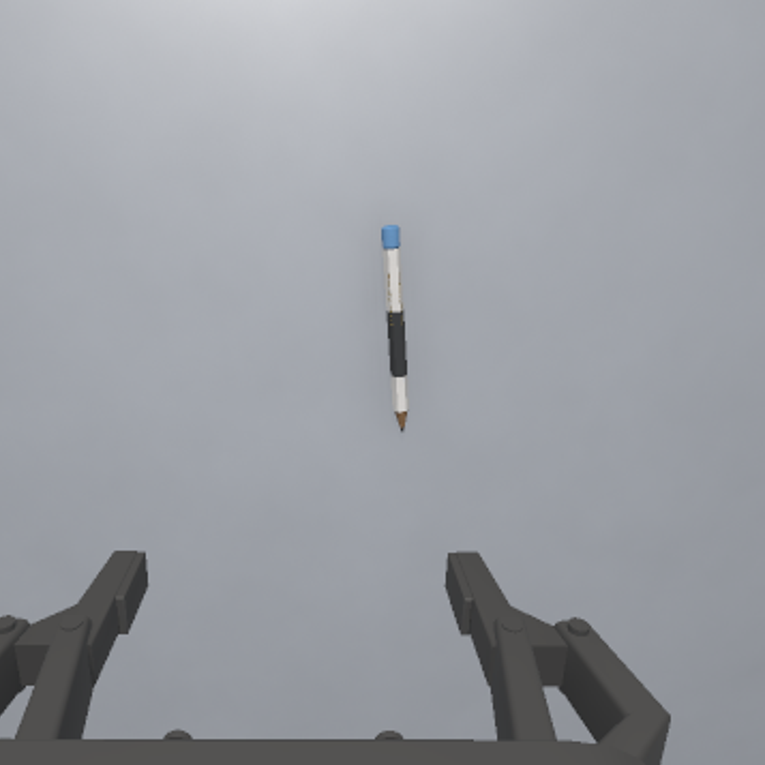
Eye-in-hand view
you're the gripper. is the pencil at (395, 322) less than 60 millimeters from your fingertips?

No

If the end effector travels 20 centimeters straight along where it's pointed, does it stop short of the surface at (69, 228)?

No

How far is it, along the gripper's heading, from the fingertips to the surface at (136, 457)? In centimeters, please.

14 centimeters

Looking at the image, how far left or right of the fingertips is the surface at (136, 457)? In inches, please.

3 inches to the left

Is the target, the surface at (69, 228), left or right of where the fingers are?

Left

